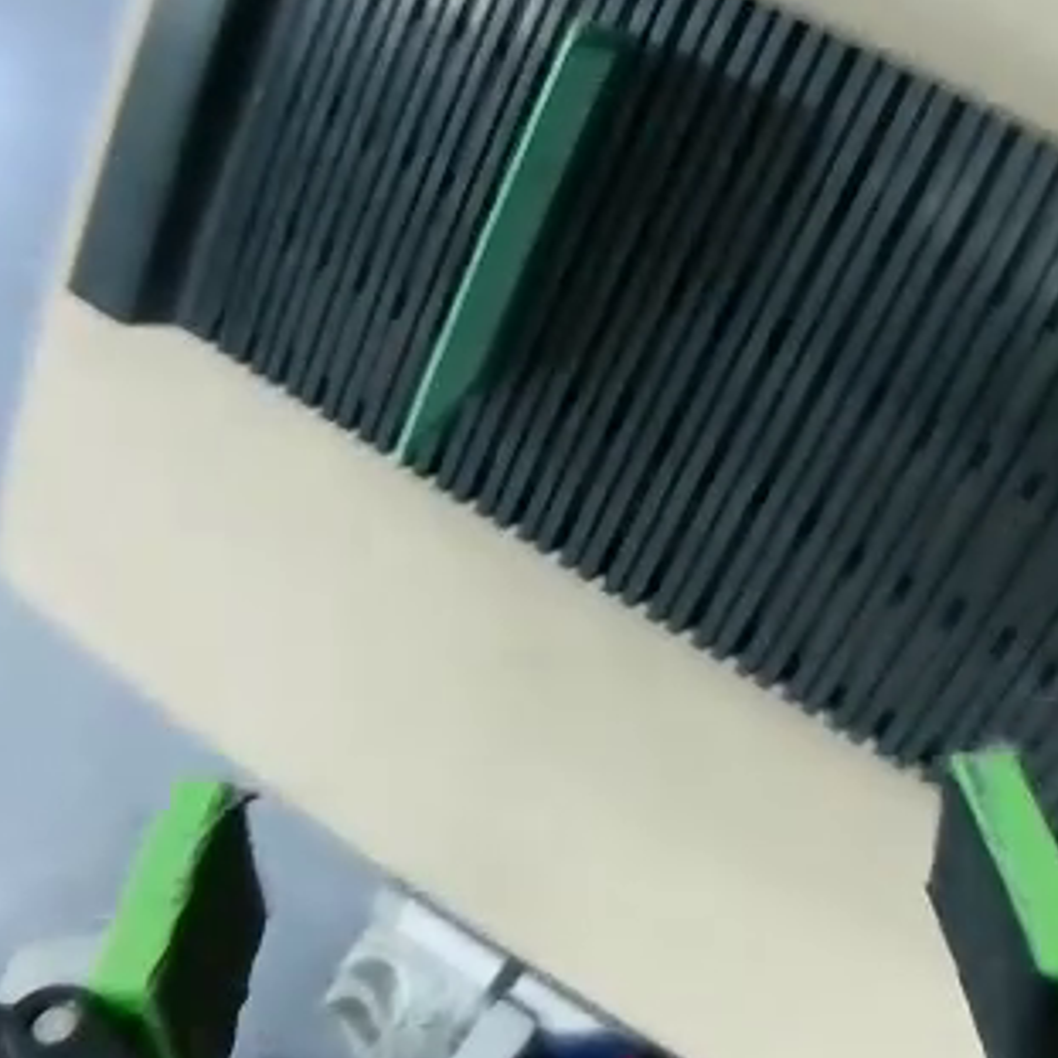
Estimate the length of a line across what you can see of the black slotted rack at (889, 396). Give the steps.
Real size ~ 17.4 cm
Edges: (674, 628), (972, 101)
Apparent size = sqrt((972 - 674)**2 + (628 - 101)**2) = 605 px
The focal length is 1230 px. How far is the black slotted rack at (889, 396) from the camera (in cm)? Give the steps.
Depth = focal length * real size / apparent size = 1230 * 17.4 / 605 = 35.4 cm
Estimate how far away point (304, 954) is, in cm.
164.9
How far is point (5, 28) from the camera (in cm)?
164.6
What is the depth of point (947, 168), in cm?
31.1
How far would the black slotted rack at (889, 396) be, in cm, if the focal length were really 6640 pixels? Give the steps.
Depth = focal length * real size / apparent size = 6640 * 17.4 / 605 = 191.0 cm
